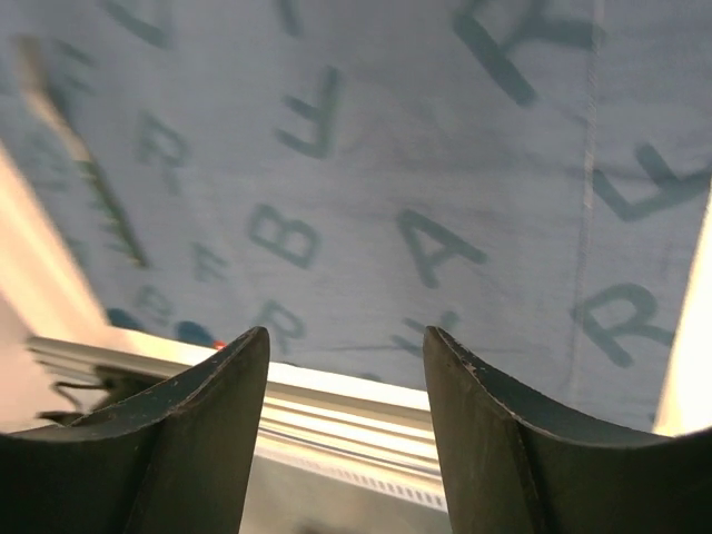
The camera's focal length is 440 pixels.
Query: If I'm looking through this camera, how far away is the blue letter-printed mat at (367, 167) (centimeters)? Format: JSON
Result: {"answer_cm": 26.7}
Query: The spot at (77, 393) and the aluminium rail at (334, 414): which one is nearer to the camera? Format: JSON
Result: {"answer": "aluminium rail at (334, 414)"}
Query: Say the depth of the spot at (481, 40). Give it in centimeters. Format: JSON
Result: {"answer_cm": 20.4}
Query: please estimate depth for the spot at (308, 239)
Give it in centimeters. Format: JSON
Result: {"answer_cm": 32.2}
Query: Seen from the camera, which is farther off, the spot at (688, 62) or the spot at (65, 204)? Format: JSON
Result: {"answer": "spot at (65, 204)"}
Query: What's the spatial distance between the blue letter-printed mat at (367, 167) and the aluminium rail at (334, 414) (centimeters)? Format: JSON
Result: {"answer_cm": 28.7}
Query: Give me the range from the camera to the spot at (431, 227). Give it in centimeters. Format: JSON
Result: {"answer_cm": 27.3}
Query: From where this photo was taken, how far away is the spot at (681, 42) (centimeters)? Format: JSON
Result: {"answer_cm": 17.5}
